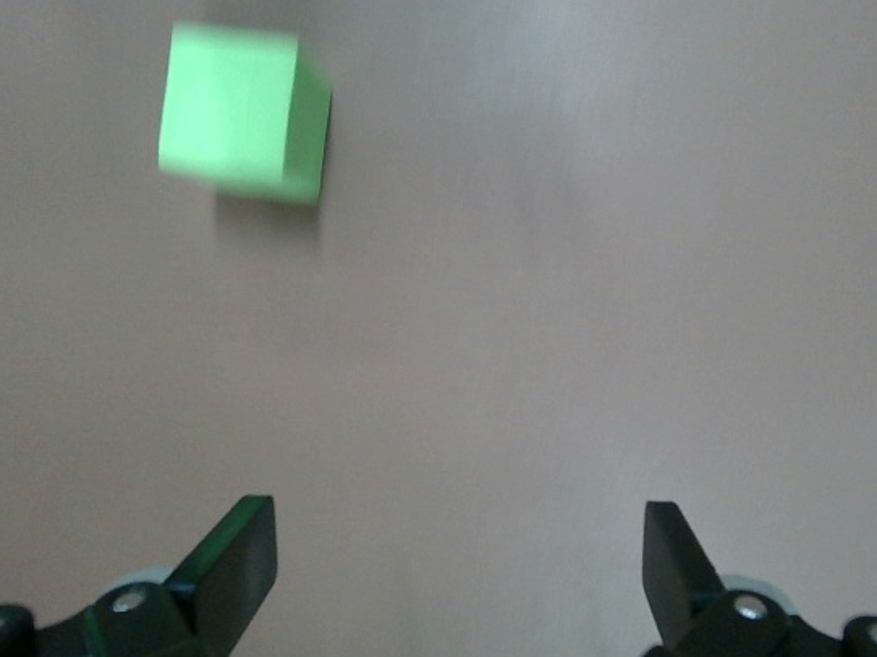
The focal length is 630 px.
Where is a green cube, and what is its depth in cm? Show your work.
Pixel: (243, 114)
Opposite edges: (164, 104), (329, 123)
Span in the image = √((329 - 164)² + (123 - 104)²) = 166 px
Actual span ≈ 7.9 cm
Depth = focal length · actual span / span in the image = 630 · 7.9 / 166 = 30.0 cm
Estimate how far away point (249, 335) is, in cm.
34.7
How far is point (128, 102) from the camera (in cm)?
34.9
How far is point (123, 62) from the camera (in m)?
0.349
